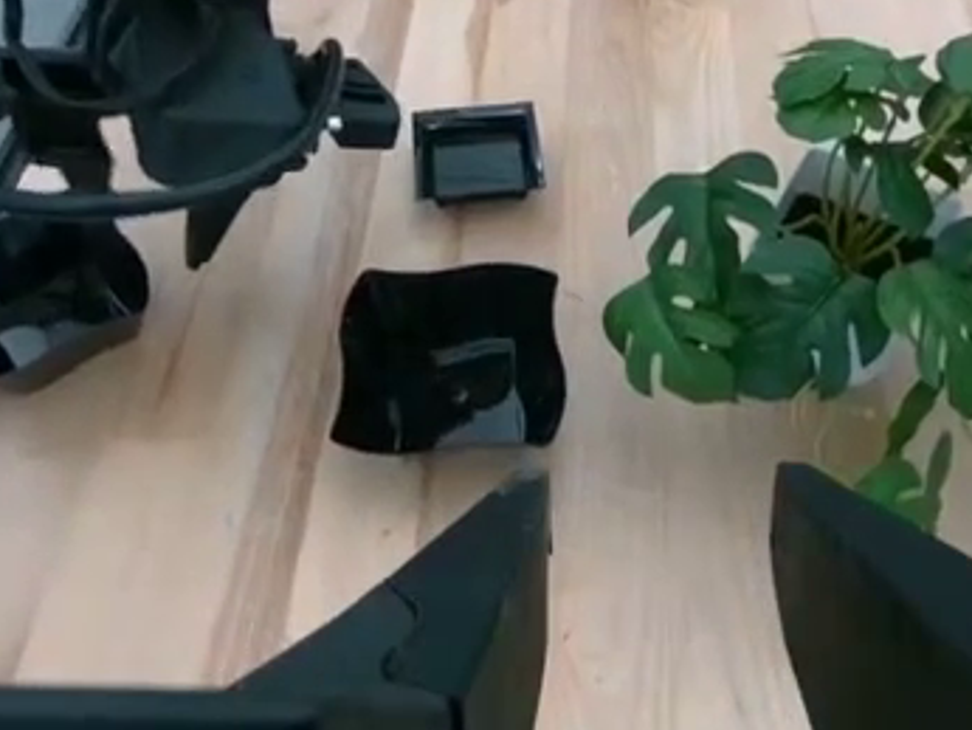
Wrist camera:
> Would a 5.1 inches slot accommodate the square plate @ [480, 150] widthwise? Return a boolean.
True
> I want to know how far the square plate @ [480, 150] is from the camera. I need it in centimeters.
Approx. 46.3 centimeters.
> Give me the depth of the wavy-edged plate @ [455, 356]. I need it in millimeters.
Approx. 375 millimeters.
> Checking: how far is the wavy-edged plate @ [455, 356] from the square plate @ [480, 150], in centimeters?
Approx. 13.6 centimeters.
